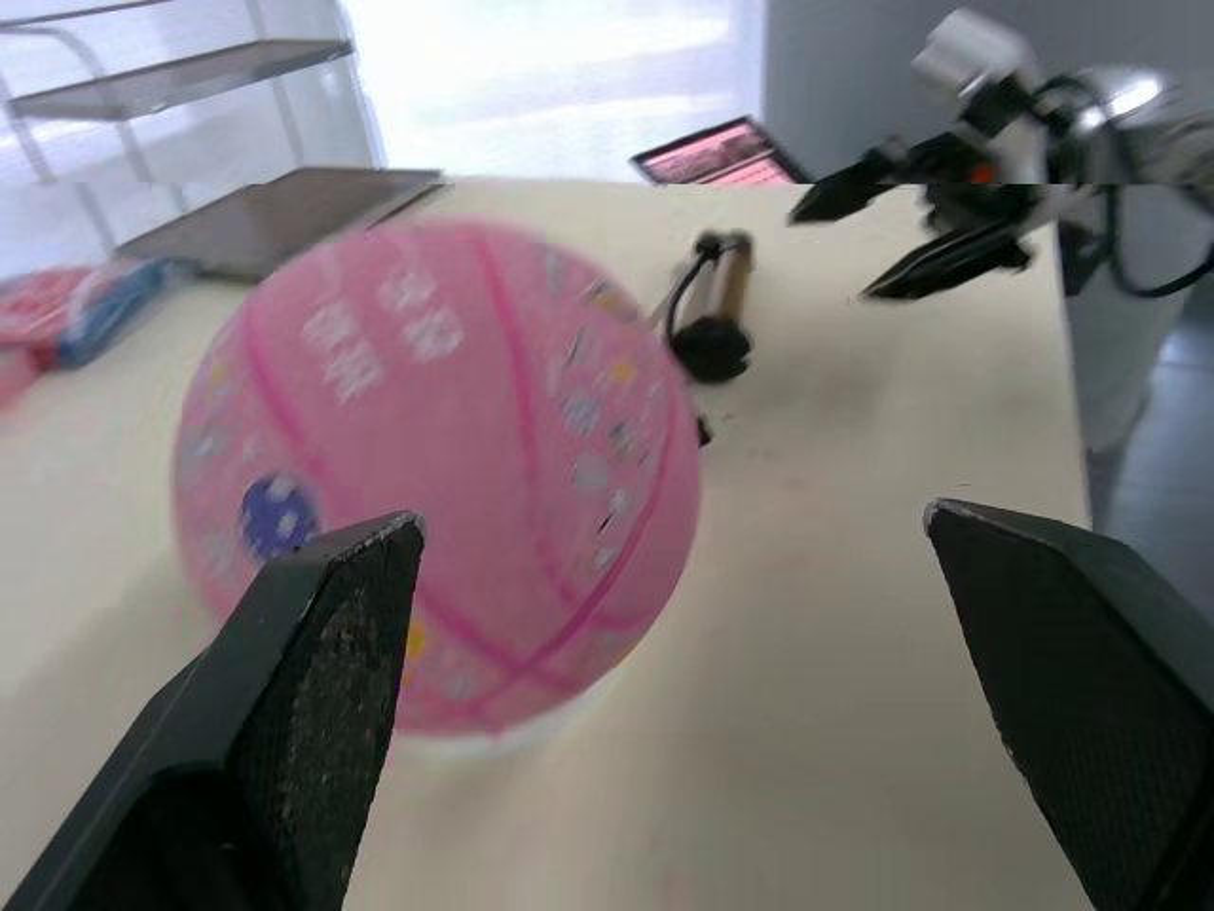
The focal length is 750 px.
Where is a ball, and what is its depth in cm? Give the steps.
Location: (452, 371)
Endpoints: (226, 326), (664, 602)
Size in pixels = √((664 - 226)² + (602 - 326)²) = 518 px
Physical size ≈ 14.9 cm
Distance = focal length × physical size / size in pixels = 750 × 14.9 / 518 = 21.6 cm
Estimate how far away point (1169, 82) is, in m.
0.378
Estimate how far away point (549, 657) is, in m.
0.206
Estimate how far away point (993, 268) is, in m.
0.387
